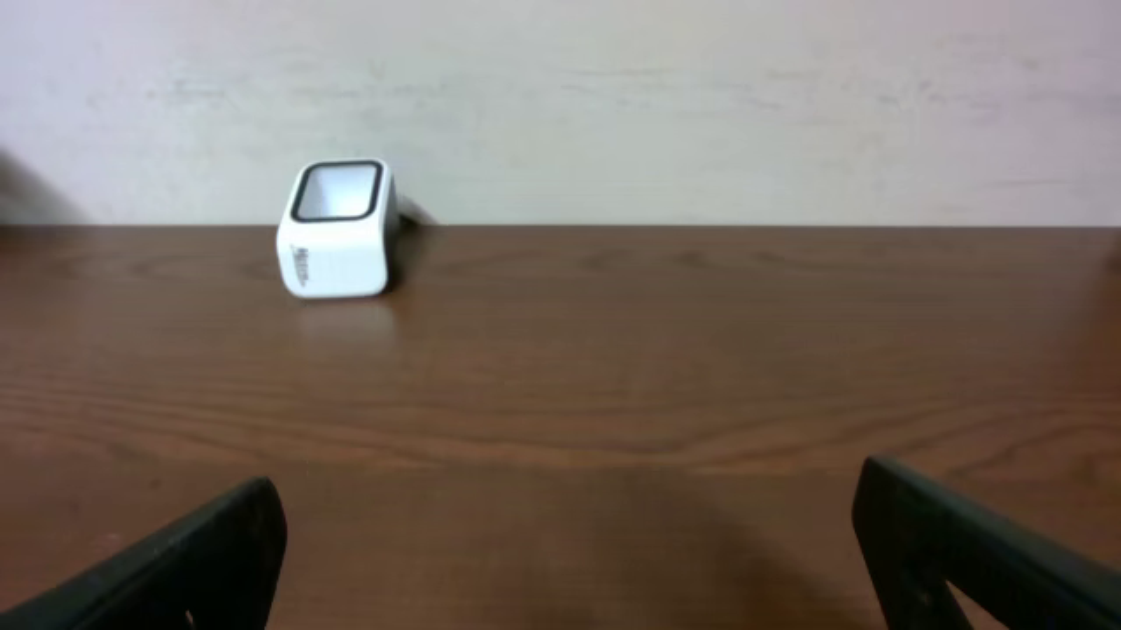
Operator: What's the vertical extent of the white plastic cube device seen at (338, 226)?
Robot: approx. 8.6 cm
